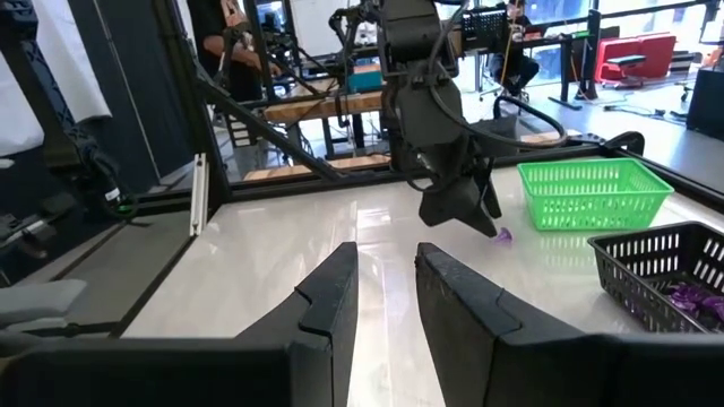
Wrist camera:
<question>By how much, and which way, is the green basket at [579, 198] off to the side of the gripper (cm)? Answer in JSON. Count right as positive.</question>
<answer>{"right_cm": 25.0}</answer>
<question>By how much, and which way, is the black basket at [652, 259] off to the side of the gripper (cm)? Answer in JSON. Count right as positive.</question>
<answer>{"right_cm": 27.5}</answer>
<question>Checking: how far is the green basket at [579, 198] from my camera right now (cm)? Answer in JSON.</question>
<answer>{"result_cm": 43.5}</answer>
<question>For this image, determine the depth of the black basket at [652, 259]. I need it in cm. Answer in JSON.</question>
<answer>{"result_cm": 35.5}</answer>
